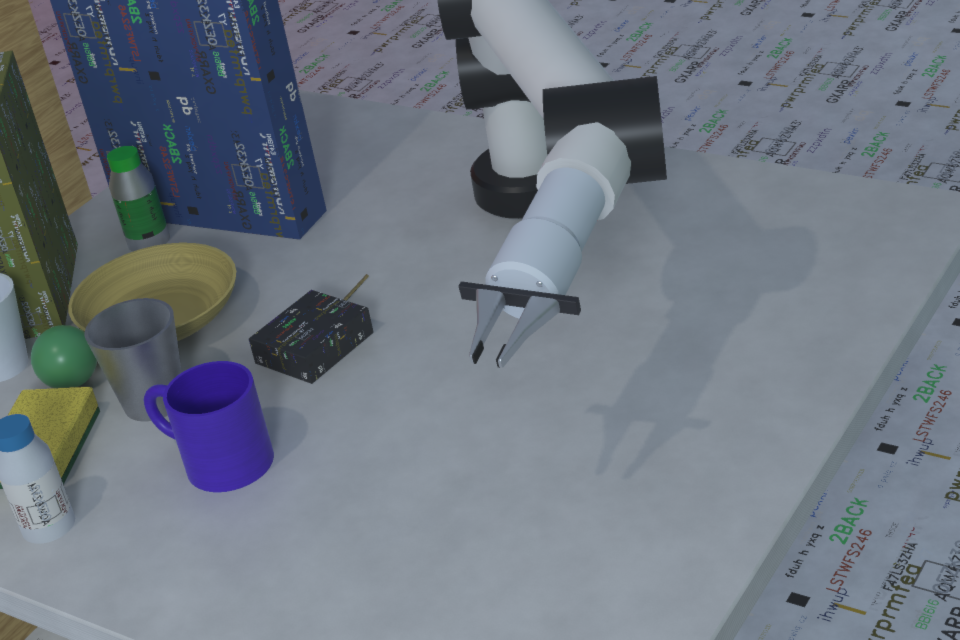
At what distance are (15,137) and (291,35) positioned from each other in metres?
2.44

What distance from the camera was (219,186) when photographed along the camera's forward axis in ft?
5.28

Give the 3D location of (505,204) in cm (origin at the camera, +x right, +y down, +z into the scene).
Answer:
(2.4, -11.0, 156.9)

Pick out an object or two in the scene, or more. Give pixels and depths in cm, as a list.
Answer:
- cup [140,359]: 134.8 cm
- mug [218,436]: 126.9 cm

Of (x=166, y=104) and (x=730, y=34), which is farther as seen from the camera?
(x=730, y=34)

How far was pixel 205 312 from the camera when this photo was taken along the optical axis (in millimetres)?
1452

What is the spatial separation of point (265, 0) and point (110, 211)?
0.34 meters

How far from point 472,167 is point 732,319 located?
34.3 cm

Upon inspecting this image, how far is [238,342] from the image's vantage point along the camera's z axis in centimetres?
147.3

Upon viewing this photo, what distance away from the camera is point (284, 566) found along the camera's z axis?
47.90 inches

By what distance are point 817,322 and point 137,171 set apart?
2.196 ft

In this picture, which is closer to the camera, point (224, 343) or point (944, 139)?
point (224, 343)

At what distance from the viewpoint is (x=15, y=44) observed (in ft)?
6.79

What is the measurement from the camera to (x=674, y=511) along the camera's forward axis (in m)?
1.20

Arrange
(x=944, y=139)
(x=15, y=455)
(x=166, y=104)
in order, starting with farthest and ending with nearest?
(x=944, y=139)
(x=166, y=104)
(x=15, y=455)

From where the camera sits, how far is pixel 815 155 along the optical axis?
3.06 m

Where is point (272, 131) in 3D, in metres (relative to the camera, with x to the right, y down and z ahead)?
(-0.194, -0.177, 1.539)

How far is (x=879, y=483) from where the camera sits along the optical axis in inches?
90.40
